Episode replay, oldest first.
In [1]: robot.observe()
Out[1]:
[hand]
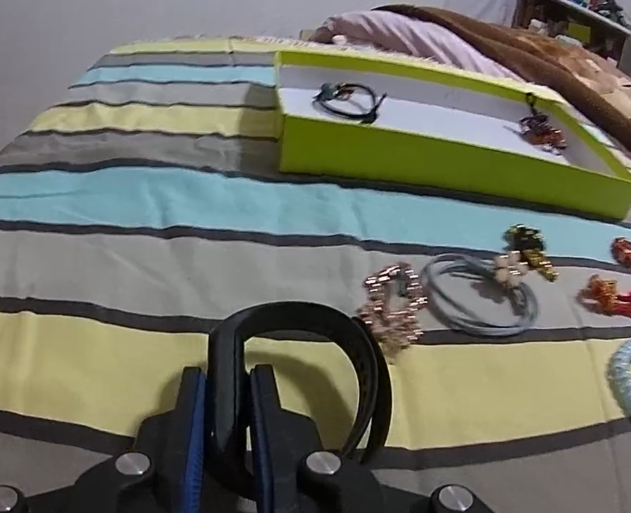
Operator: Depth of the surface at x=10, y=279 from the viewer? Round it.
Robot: 0.15 meters
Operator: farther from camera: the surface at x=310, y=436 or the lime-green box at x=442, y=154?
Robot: The lime-green box at x=442, y=154
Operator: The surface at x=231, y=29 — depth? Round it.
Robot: 1.24 meters
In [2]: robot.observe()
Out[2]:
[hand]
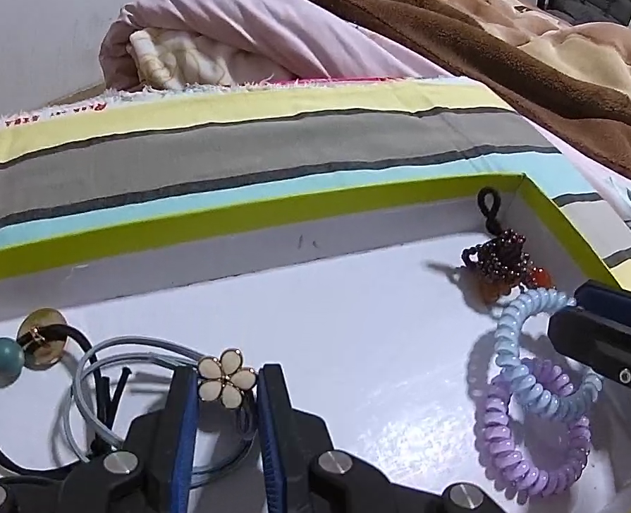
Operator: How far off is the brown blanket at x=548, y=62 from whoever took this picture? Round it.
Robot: 0.56 meters
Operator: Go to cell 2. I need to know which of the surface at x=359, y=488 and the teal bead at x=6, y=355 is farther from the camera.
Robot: The teal bead at x=6, y=355
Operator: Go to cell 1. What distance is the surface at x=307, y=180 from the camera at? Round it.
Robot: 0.24 meters
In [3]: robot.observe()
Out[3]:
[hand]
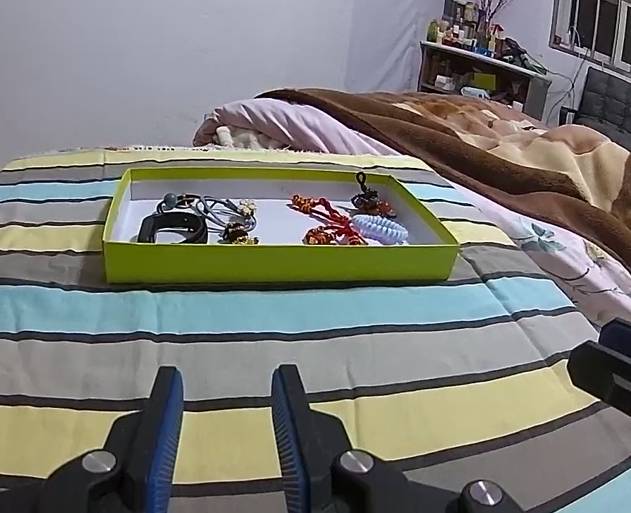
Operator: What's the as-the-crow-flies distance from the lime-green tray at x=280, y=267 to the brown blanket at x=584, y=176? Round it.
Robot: 0.80 meters
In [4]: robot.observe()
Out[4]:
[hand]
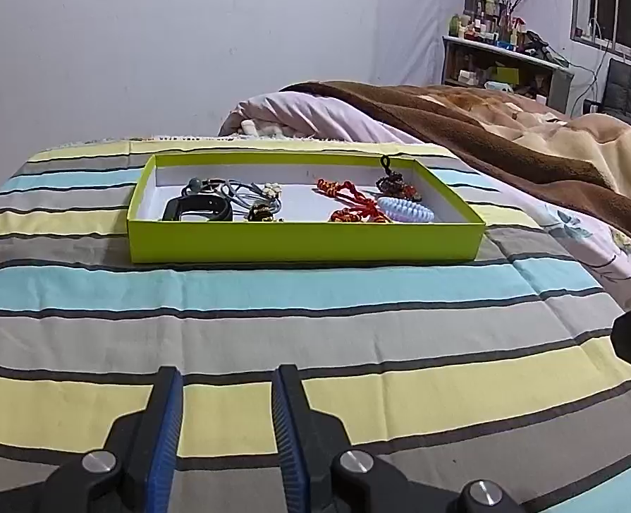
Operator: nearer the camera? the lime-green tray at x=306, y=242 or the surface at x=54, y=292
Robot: The surface at x=54, y=292
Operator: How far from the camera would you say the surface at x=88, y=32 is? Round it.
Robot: 1.05 meters
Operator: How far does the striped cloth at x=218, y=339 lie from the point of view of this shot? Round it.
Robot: 0.24 meters
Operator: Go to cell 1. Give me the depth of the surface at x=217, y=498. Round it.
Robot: 0.11 meters
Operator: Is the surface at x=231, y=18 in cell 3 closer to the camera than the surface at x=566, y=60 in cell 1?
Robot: No
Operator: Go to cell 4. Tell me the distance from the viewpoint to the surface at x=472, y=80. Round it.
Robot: 2.30 meters
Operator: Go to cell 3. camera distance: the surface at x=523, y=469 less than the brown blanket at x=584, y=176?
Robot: Yes
